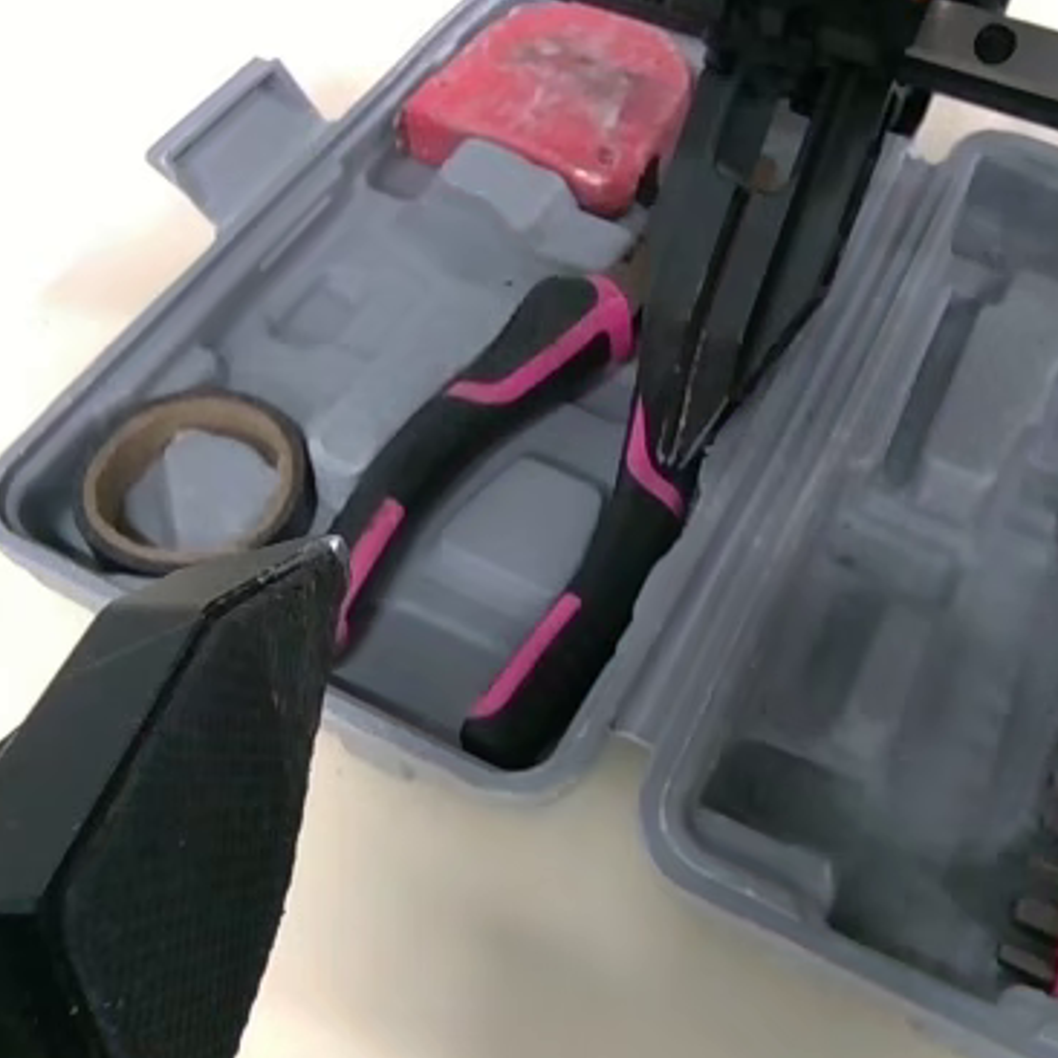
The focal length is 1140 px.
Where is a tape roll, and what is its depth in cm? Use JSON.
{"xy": [252, 423], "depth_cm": 22.3}
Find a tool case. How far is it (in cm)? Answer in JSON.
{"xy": [868, 643], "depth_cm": 21.1}
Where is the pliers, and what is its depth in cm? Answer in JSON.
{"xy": [565, 330], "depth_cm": 23.2}
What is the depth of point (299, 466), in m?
0.22
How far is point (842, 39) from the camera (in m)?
0.17
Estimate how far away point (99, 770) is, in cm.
6.1
